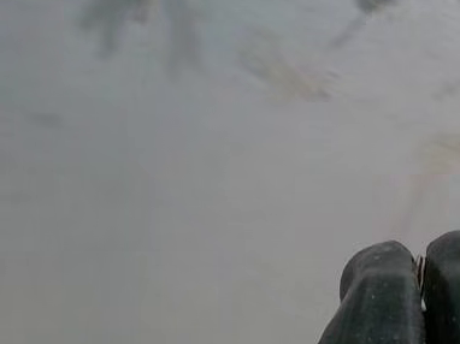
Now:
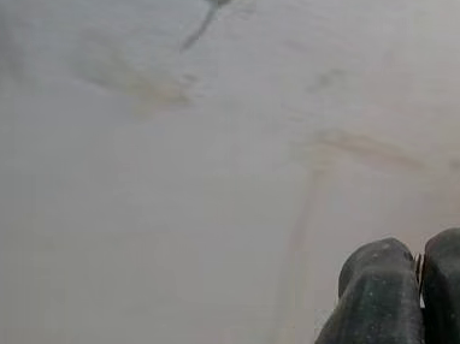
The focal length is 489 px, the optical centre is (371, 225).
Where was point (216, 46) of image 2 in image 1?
[359, 48]
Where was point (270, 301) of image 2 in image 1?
hidden
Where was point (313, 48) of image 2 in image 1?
[445, 57]
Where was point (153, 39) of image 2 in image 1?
[307, 38]
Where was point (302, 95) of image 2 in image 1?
[428, 99]
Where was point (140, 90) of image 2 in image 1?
[289, 83]
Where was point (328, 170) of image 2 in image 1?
[440, 171]
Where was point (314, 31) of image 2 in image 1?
[449, 41]
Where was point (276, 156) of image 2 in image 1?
[396, 154]
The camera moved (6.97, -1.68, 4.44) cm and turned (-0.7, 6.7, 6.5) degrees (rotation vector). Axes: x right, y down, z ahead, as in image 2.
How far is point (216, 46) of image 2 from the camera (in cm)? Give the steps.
In image 1: (359, 48)
Lens distortion: small
Corrected for the turn = (359, 48) rotated by (0.7, -6.7, -6.5) degrees = (281, 45)
Disparity in x = 281 − 216 = 65 px
Pixels from centre = 281 − 371 = -90 px
Depth = (focal length × move right − pixels from centre × move ahead) / disparity = (489 × 6.97 − (-90) × 4.44) / 65 = (3408.33 − (-399.6)) / 65 = 3807.93 / 65 = 58.6 cm
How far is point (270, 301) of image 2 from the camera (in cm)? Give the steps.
In image 1: hidden, so can't triangulate
Depth ≈ 74.0 cm
